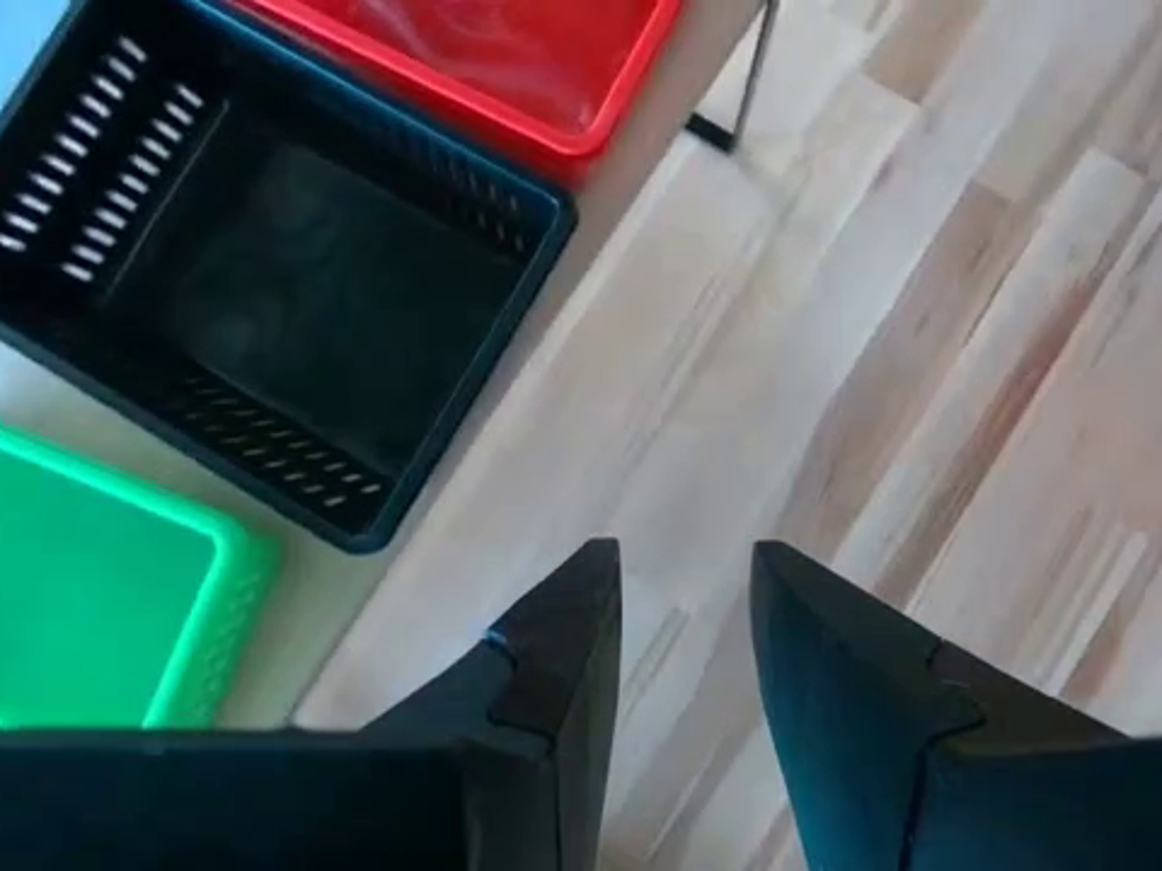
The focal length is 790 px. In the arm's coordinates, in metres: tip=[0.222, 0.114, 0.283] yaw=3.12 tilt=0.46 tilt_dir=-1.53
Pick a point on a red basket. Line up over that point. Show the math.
Red basket: at (528, 68)
Spot straight below the gripper: (669, 542)
Gap right in the picture ~ -0.050 m
Gap up in the picture ~ 0.165 m
Picture right, in the arm's axes = (cos(yaw), sin(yaw)) = (cos(3.12), sin(3.12)) = (-1.000, 0.022)
Picture up, in the arm's axes = (-sin(yaw), cos(yaw)) = (-0.022, -1.000)
Move = gap right * picture right + gap up * picture up = -0.050 * (-1.000, 0.022) + 0.165 * (-0.022, -1.000) = (0.046, -0.166) m
New position = tip + move = (0.222, 0.114) + (0.046, -0.166) = (0.268, -0.052) m
Length of the move = sqrt(0.046**2 + (-0.166)**2) = 0.172 m
Lined up already (within 0.02 m)? 0.172 >= 0.02, so no
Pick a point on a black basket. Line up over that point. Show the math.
Black basket: at (221, 233)
Spot straight below the gripper: (669, 542)
Gap right in the picture ~ -0.158 m
Gap up in the picture ~ 0.111 m
Picture right, in the arm's axes = (cos(yaw), sin(yaw)) = (cos(3.12), sin(3.12)) = (-1.000, 0.022)
Picture up, in the arm's axes = (-sin(yaw), cos(yaw)) = (-0.022, -1.000)
Move = gap right * picture right + gap up * picture up = -0.158 * (-1.000, 0.022) + 0.111 * (-0.022, -1.000) = (0.156, -0.114) m
New position = tip + move = (0.222, 0.114) + (0.156, -0.114) = (0.378, 0.000) m
Length of the move = sqrt(0.156**2 + (-0.114)**2) = 0.193 m
Lined up already (within 0.02 m)? 0.193 >= 0.02, so no
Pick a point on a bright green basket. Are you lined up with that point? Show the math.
Bright green basket: at (54, 589)
Spot straight below the gripper: (669, 542)
Gap right in the picture ~ -0.208 m
Gap up in the picture ~ -0.013 m
Picture right, in the arm's axes = (cos(yaw), sin(yaw)) = (cos(3.12), sin(3.12)) = (-1.000, 0.022)
Picture up, in the arm's axes = (-sin(yaw), cos(yaw)) = (-0.022, -1.000)
Move = gap right * picture right + gap up * picture up = -0.208 * (-1.000, 0.022) + (-0.013) * (-0.022, -1.000) = (0.208, 0.008) m
New position = tip + move = (0.222, 0.114) + (0.208, 0.008) = (0.430, 0.122) m
Length of the move = sqrt(0.208**2 + 0.008**2) = 0.208 m
Lined up (within 0.02 m)? 0.208 >= 0.02, so no
